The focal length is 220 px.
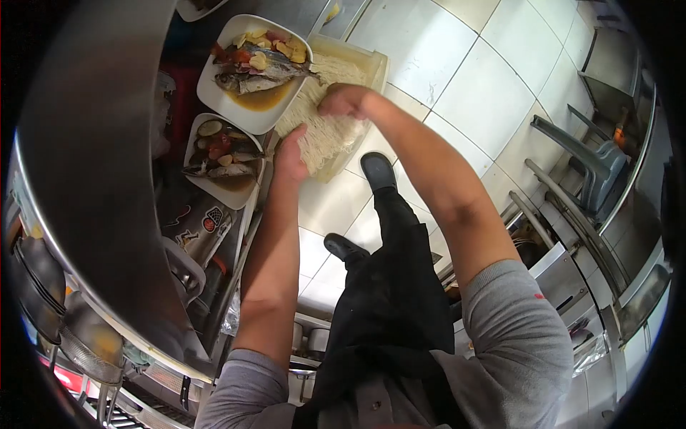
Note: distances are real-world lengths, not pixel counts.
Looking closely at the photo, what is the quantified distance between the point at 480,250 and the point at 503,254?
0.03 metres

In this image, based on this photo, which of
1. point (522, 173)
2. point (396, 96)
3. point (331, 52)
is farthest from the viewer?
point (522, 173)

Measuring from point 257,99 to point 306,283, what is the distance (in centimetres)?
139.1

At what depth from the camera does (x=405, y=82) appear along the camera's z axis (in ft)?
2.23

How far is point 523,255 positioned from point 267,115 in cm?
134.6

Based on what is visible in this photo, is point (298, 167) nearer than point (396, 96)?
Yes

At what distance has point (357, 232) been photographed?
1123 millimetres

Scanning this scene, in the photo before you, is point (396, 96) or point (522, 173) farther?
point (522, 173)

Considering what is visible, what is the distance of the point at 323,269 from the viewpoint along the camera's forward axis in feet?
4.28

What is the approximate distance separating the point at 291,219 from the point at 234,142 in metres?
0.17

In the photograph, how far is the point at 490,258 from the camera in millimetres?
183

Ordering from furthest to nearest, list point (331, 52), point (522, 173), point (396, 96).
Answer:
1. point (522, 173)
2. point (396, 96)
3. point (331, 52)

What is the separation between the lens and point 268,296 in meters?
0.29

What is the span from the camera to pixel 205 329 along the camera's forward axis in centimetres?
45.8

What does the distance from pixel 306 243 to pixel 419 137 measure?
1049 mm

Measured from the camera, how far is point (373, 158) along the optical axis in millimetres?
829

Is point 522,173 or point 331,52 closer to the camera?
point 331,52

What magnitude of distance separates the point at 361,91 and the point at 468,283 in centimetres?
31.1

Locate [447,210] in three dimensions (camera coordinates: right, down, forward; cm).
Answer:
(13.4, -0.2, 26.2)

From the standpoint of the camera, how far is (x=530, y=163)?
30.52 inches

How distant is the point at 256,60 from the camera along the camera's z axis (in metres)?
0.21

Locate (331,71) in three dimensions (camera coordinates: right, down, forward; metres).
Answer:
(-0.027, -0.306, 0.410)

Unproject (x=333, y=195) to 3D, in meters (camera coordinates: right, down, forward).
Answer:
(-0.045, -0.071, 0.998)
